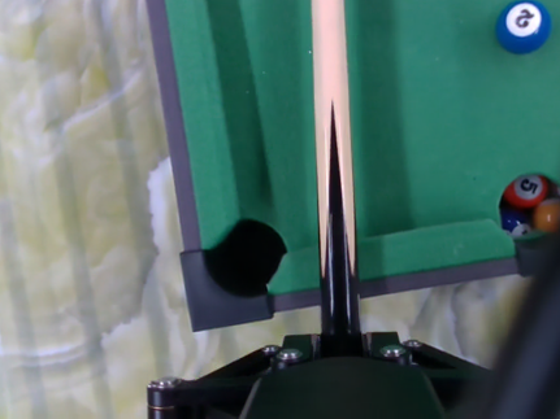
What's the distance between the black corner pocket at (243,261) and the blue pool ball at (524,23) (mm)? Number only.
173

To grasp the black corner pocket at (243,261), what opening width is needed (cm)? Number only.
3.9

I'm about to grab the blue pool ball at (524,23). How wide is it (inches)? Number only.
1.0

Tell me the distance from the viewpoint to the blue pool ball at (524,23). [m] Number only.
0.269

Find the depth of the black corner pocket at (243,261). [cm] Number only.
28.9

